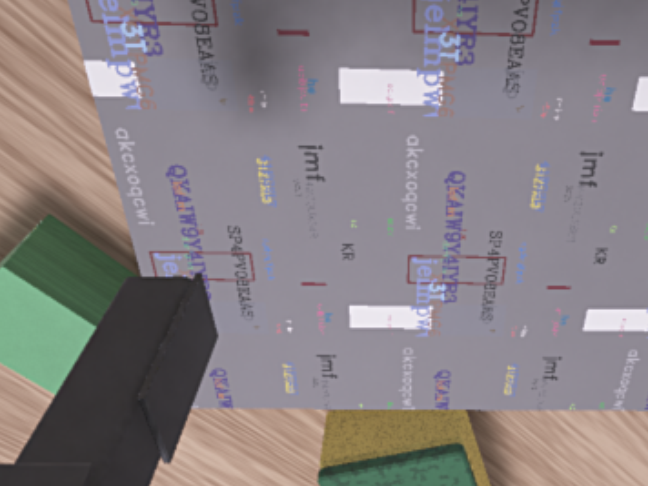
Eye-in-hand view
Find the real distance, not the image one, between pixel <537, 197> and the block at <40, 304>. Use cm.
15.0 cm
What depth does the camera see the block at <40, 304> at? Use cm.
21.3 cm
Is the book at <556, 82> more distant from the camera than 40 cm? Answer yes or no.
no
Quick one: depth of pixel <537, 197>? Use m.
0.168 m
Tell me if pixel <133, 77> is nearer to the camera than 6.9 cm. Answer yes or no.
no
